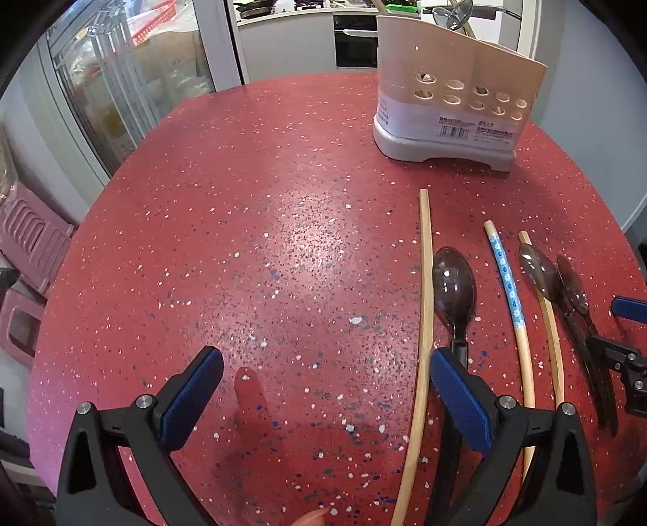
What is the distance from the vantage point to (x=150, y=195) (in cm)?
18.9

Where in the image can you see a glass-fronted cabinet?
(121, 93)

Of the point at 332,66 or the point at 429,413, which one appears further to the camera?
the point at 332,66

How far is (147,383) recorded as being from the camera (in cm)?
10.0

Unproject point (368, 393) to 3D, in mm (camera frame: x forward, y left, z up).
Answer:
(96, -17, -49)

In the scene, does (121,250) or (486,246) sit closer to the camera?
(486,246)

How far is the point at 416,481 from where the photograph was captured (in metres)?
0.074

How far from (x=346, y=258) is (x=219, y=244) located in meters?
0.079

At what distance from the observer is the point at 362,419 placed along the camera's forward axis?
90 mm

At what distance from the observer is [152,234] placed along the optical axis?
0.158m

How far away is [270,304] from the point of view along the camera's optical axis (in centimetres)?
12.1

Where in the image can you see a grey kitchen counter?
(291, 36)

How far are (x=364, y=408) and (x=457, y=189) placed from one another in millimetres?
156

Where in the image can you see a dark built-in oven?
[354,44]

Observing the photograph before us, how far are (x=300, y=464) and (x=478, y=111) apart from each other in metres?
0.233

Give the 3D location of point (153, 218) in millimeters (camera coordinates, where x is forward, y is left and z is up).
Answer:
(168, 144, 48)

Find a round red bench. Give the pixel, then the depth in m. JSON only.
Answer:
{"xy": [251, 226], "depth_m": 0.150}

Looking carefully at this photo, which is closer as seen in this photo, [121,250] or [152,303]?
[152,303]

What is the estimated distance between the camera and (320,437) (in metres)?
0.087

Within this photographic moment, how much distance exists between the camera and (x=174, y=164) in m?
0.212

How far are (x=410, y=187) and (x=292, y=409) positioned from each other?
0.153m
